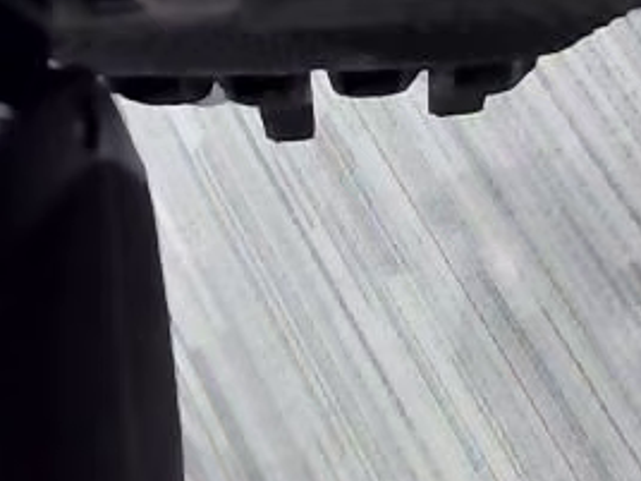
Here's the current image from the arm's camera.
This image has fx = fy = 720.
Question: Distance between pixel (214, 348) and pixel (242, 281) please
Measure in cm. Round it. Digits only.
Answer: 13

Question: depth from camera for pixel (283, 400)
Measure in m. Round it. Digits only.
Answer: 1.02

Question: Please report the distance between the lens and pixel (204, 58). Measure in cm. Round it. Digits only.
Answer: 8

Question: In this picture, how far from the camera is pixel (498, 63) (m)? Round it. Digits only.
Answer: 0.09

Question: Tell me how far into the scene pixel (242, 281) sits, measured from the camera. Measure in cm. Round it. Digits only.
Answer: 101

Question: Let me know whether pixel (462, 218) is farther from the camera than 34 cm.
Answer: Yes.

